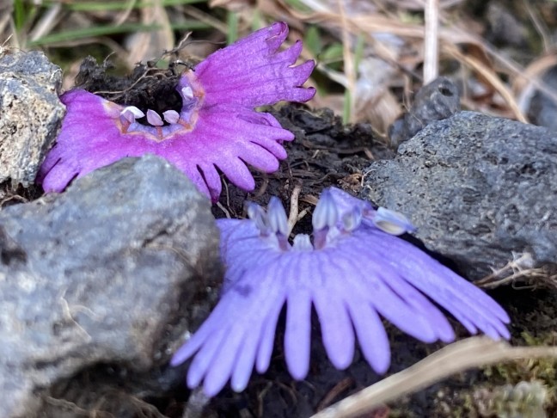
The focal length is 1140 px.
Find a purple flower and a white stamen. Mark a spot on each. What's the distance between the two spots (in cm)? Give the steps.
Purple flower: at (332, 288), depth: about 7.4 cm
White stamen: at (392, 222), depth: about 8.0 cm
Gap across the image: about 0.6 cm
Depth gap = 8.0 - 7.4 = 0.6 cm
Straight-line distance = sqrt(gap across the image^2 + depth gap^2) = sqrt(0.6^2 + 0.6^2) = 0.8 cm
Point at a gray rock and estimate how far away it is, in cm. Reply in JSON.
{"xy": [426, 109], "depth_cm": 10.2}
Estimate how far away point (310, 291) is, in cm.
7.5
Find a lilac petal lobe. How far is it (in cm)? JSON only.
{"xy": [333, 319], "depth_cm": 7.3}
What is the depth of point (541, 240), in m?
0.080
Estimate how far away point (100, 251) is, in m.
0.075
